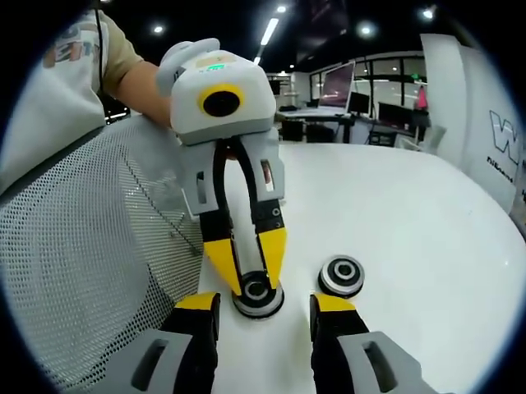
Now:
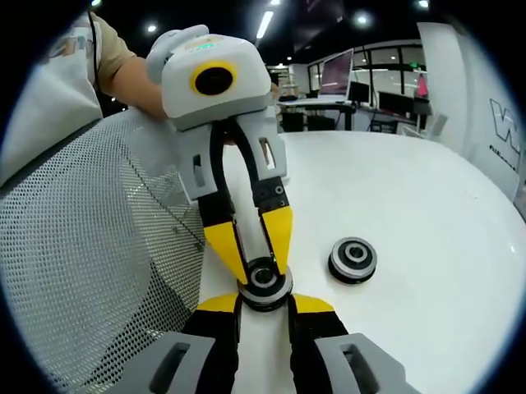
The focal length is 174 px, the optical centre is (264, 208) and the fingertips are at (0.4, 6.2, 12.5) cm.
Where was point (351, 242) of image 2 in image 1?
[340, 260]
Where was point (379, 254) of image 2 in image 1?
[366, 271]
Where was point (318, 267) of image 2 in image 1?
[308, 282]
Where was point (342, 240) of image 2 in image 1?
[332, 258]
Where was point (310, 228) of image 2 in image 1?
[302, 244]
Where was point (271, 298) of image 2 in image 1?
[262, 309]
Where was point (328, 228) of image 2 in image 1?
[320, 244]
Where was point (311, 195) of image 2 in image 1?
[305, 211]
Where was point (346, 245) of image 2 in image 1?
[335, 263]
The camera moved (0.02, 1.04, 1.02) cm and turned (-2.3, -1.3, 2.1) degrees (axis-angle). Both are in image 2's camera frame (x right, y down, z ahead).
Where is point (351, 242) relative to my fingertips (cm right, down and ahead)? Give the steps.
Match in image 1: (340, 260)
Lens distortion: small
With the camera's turn undone = (340, 260) rotated by (2.3, 1.3, -2.1) degrees = (346, 250)
Parallax in y = 250 - 242 = 8 px, too small to triangulate
Depth: about 13.6 cm
Right of the camera: about 7.5 cm
Down from the camera: about 3.0 cm
From the fingertips = (right, down, depth) - fingertips = (7.5, 3.0, 13.6) - (0.4, 6.2, 12.5) = (7.1, -3.2, 1.1) cm
Would closing now pinch that exact spot? no
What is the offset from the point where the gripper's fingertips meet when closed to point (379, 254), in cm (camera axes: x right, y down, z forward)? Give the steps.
Match in image 1: (366, 271)
Lens distortion: too large to triangulate
Depth: about 14.1 cm
Right of the camera: about 11.3 cm
Down from the camera: about 4.5 cm
From the fingertips = (right, down, depth) - fingertips = (11.3, 4.5, 14.1) - (0.4, 6.2, 12.5) = (10.9, -1.7, 1.6) cm
Would closing now pinch that exact spot? no
